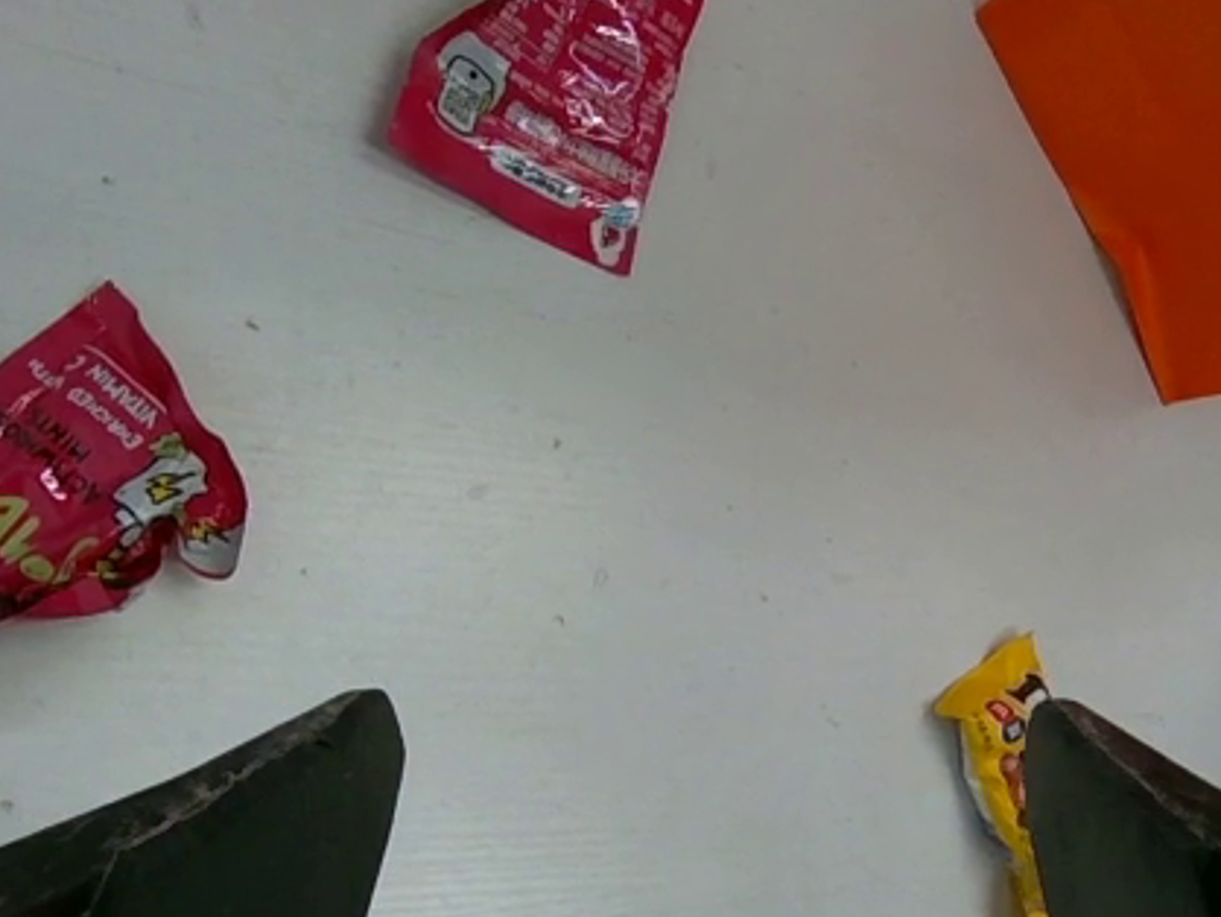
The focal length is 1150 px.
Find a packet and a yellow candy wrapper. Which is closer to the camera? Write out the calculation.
Packet: pixel (538, 91), depth ≈ 34.6 cm
Yellow candy wrapper: pixel (991, 699), depth ≈ 45.9 cm
Depths: 34.6 < 45.9
Closer: packet
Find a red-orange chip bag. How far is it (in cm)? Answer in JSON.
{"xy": [45, 492], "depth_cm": 26.4}
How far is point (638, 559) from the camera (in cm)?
37.8
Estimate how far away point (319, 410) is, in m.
0.32
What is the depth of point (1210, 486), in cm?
58.6
